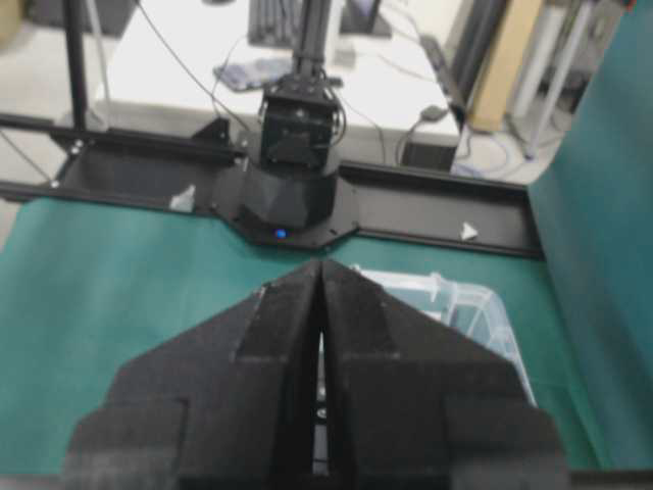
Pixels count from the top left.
**Could you check which is nearer to the camera, the spot at pixel (55, 30) or the spot at pixel (507, 213)?**
the spot at pixel (507, 213)

**For the log: distance between the spot at pixel (458, 406) and the spot at pixel (338, 236)? A rough figure will do.**
~32in

**Can you tell me whether the spot at pixel (458, 406) or the spot at pixel (257, 262) is closer to the camera?**
the spot at pixel (458, 406)

**Check if the spot at pixel (338, 236) is closer to camera than the spot at pixel (198, 422). Reply YES or NO.**
NO

**Checking: how far is the spot at pixel (515, 221) from my camera right now? A rough figure will do.**
~40in

